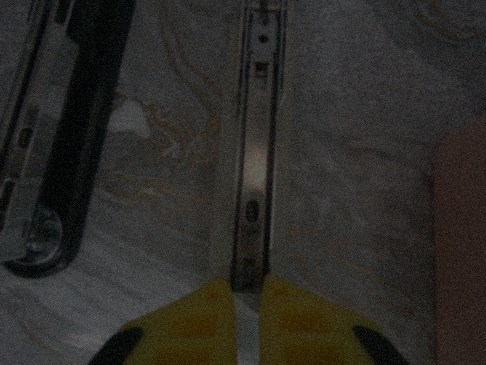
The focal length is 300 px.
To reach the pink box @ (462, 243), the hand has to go right.
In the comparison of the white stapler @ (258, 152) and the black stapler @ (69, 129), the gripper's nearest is the white stapler.
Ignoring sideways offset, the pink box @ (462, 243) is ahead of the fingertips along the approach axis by 2.5 cm.
